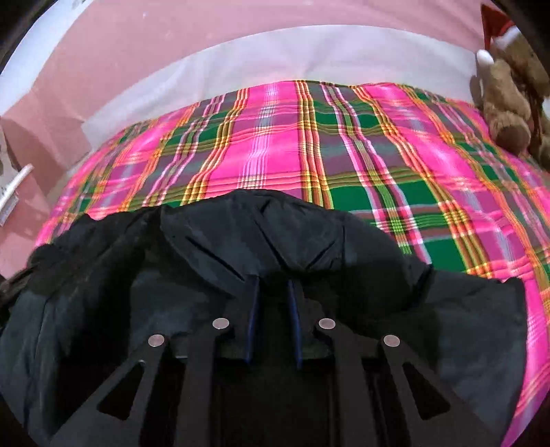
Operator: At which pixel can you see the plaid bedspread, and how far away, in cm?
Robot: (x=275, y=138), 27.9 cm
